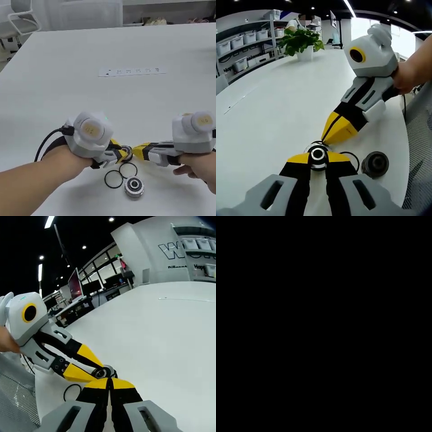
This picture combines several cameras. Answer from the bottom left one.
### please estimate depth for the spot at pixel (107, 279)
No need to be exact.
about 2806 millimetres

### If you stretched a string from the spot at pixel (149, 317) straight to the small metal wheel seen at (103, 372), how long would it be? No need to be exact.
about 221 millimetres

### Which is at a greater distance from the camera, the spot at pixel (82, 310) or the small metal wheel seen at (103, 372)?
the spot at pixel (82, 310)

### The spot at pixel (135, 317) — depth? No need to be exact.
about 315 millimetres

### How far off is the spot at pixel (154, 258) from whoever took this picture? No need to be exact.
about 1635 millimetres

### The spot at pixel (149, 317) closer than the spot at pixel (86, 310)? True or false?
true

